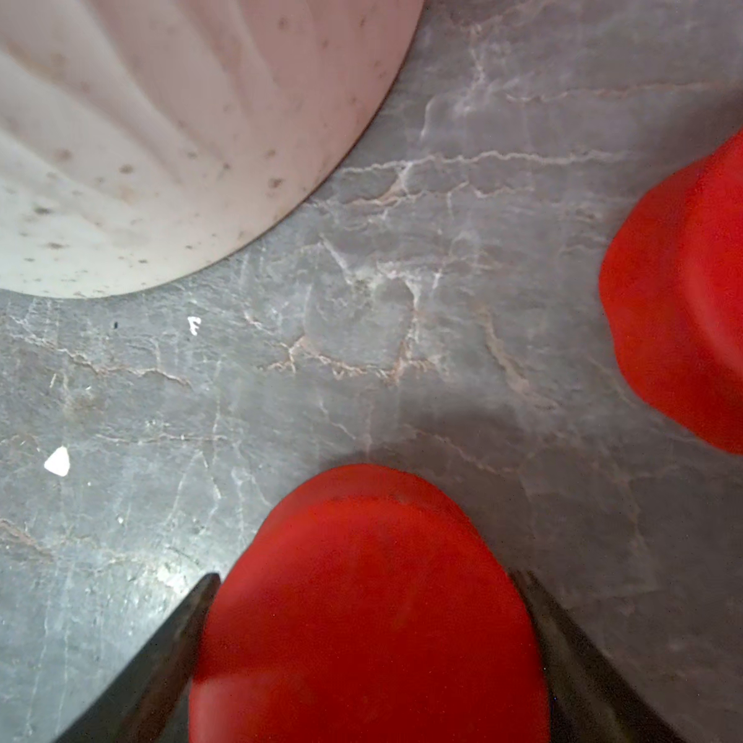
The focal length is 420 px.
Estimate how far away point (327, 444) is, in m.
0.118
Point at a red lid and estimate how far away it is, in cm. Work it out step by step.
Position in the image: (369, 630)
Edge pixels: (213, 603), (522, 603)
Size in the image = 522 - 213 = 309 px
True size ~ 5.6 cm
Depth = focal length * true size / size in the image = 420 * 5.6 / 309 = 7.6 cm
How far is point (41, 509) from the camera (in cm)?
13.1
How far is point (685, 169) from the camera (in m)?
0.103
